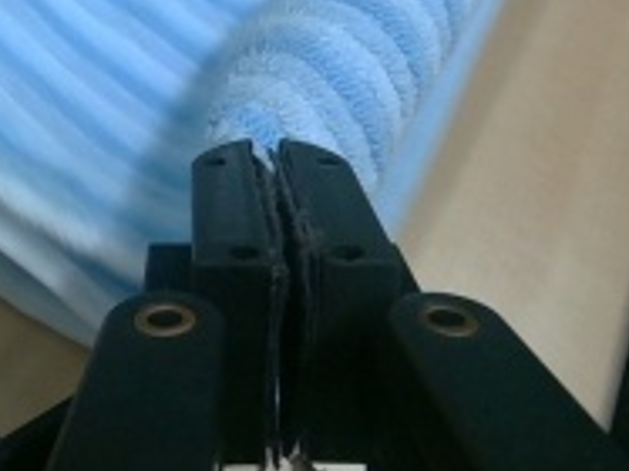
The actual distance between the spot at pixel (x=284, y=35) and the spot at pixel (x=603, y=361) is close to 12.4 cm.
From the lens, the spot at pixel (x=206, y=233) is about 8.9 cm away.
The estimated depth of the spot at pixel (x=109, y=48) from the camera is 18.2 cm.
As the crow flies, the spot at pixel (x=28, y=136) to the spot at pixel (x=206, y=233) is 9.0 cm.
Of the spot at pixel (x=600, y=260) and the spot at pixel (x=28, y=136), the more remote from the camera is the spot at pixel (x=600, y=260).
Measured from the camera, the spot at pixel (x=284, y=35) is 17.4 cm away.
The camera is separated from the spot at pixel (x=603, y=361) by 21.5 cm.
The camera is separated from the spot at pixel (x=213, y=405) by 6.4 cm.
